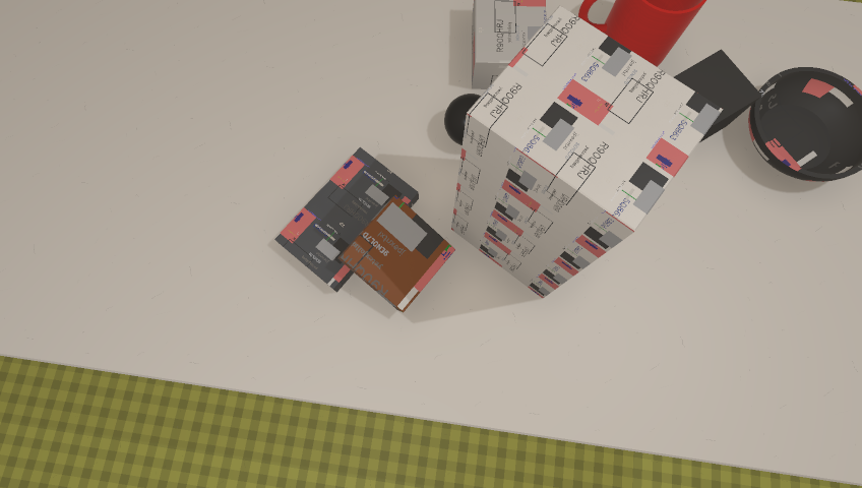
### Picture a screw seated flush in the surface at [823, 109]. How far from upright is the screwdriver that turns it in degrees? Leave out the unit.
42

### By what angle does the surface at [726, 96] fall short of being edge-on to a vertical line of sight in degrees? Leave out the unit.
90

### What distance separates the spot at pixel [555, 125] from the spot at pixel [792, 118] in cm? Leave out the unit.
42.1

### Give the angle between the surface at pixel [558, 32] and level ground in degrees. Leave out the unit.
0

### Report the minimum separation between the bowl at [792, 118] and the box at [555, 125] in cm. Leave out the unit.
18.1

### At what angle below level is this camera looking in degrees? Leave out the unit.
75

